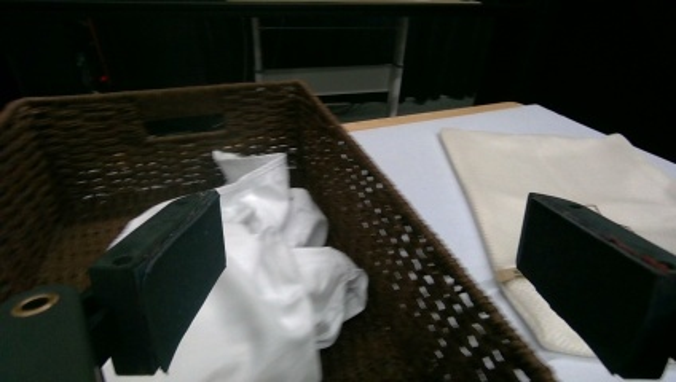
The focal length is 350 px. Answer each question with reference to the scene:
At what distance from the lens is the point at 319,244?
0.309 meters

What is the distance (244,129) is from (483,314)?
0.307 m

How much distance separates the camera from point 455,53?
2.347m

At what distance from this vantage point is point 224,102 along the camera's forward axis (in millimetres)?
361

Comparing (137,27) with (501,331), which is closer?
(501,331)

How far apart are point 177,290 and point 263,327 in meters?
0.103

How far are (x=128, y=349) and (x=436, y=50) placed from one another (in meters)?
2.503

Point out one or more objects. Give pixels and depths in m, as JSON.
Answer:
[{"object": "bag", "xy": [557, 167], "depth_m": 0.487}, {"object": "cloth", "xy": [271, 263], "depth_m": 0.193}]

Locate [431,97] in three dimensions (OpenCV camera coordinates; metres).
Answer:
(0.667, -0.673, 2.480)

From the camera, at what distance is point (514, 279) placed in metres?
0.299

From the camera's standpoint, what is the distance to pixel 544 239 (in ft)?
0.278

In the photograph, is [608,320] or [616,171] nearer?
[608,320]

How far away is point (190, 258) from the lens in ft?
0.255

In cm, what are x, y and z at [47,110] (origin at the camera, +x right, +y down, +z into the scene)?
(-25.9, -7.2, 30.5)

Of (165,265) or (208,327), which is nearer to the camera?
(165,265)

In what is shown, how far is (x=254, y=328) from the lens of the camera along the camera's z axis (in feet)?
0.546

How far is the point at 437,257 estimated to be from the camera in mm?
188

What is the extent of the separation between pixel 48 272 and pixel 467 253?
0.374 metres
